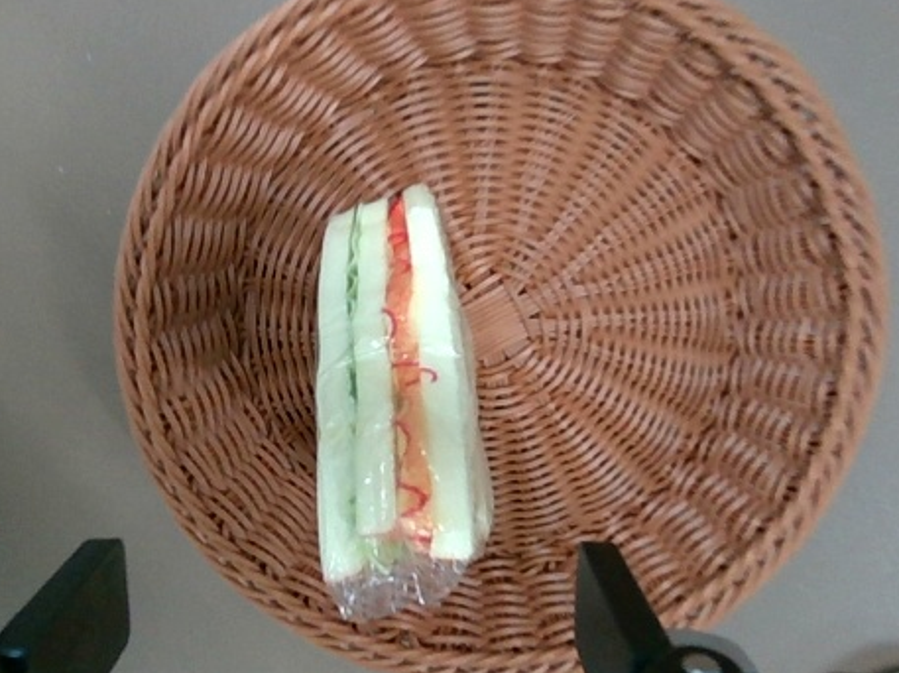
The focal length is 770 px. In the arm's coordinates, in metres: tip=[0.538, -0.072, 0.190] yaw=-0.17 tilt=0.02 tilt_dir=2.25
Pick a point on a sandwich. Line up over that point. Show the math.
Sandwich: pixel (400, 398)
Where the gripper would land: (380, 431)
Error right in the image ≈ 0.007 m
Error up in the image ≈ 0.009 m
Image right, in the arm's axes = (cos(yaw), sin(yaw)) = (cos(-0.17), sin(-0.17)) = (0.986, -0.169)
Image up, in the arm's axes = (-sin(yaw), cos(yaw)) = (0.169, 0.986)
Move = error right · image right + error up · image up = 0.007 · (0.986, -0.169) + 0.009 · (0.169, 0.986) = (0.008, 0.008) m
Target = tip + move = (0.538, -0.072) + (0.008, 0.008) = (0.546, -0.064) m
Length of the move = √(0.008² + 0.008²) = 0.011 m
Lined up before moving (within 0.02 m)? 0.011 < 0.02, so yes
